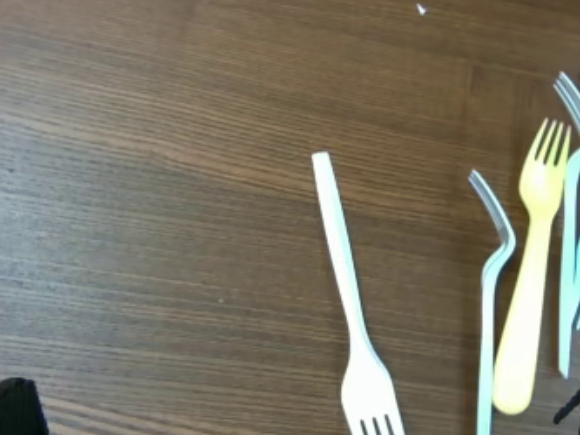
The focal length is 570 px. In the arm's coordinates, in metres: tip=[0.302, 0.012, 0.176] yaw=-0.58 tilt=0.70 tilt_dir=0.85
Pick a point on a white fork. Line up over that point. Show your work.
White fork: pixel (370, 402)
Where the gripper would land: (264, 364)
Error right in the picture ≈ 0.052 m
Error up in the picture ≈ -0.017 m
Picture right, in the arm's axes = (cos(yaw), sin(yaw)) = (cos(-0.58), sin(-0.58)) = (0.836, -0.548)
Picture up, in the arm's axes = (-sin(yaw), cos(yaw)) = (0.548, 0.836)
Move = error right · picture right + error up · picture up = 0.052 · (0.836, -0.548) + (-0.017) · (0.548, 0.836) = (0.034, -0.043) m
Goal = tip + move = (0.302, 0.012) + (0.034, -0.043) = (0.336, -0.031) m
Distance to move = √(0.034² + (-0.043)²) = 0.055 m
Lined up before the move (within 0.02 m)? 0.055 ≥ 0.02, so no
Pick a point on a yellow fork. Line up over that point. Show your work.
Yellow fork: pixel (544, 169)
Where the gripper would land: (264, 364)
Error right in the picture ≈ 0.151 m
Error up in the picture ≈ 0.106 m
Picture right, in the arm's axes = (cos(yaw), sin(yaw)) = (cos(-0.58), sin(-0.58)) = (0.836, -0.548)
Picture up, in the arm's axes = (-sin(yaw), cos(yaw)) = (0.548, 0.836)
Move = error right · picture right + error up · picture up = 0.151 · (0.836, -0.548) + 0.106 · (0.548, 0.836) = (0.184, 0.006) m
Goal = tip + move = (0.302, 0.012) + (0.184, 0.006) = (0.486, 0.018) m
Distance to move = √(0.184² + 0.006²) = 0.184 m
Lined up before the move (within 0.02 m)? 0.184 ≥ 0.02, so no
